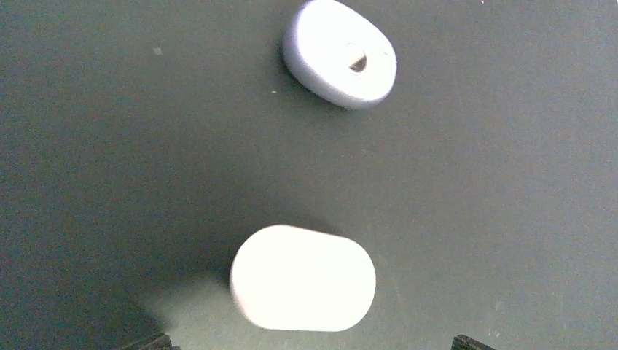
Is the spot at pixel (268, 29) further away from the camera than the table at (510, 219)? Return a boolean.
false

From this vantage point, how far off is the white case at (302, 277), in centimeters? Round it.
~13 centimeters

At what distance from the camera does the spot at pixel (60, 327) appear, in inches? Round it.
~4 inches

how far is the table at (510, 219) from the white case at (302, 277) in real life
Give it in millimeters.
~196 millimeters

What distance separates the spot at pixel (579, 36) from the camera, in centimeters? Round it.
~38 centimeters

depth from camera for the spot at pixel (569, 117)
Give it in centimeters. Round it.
~33 centimeters

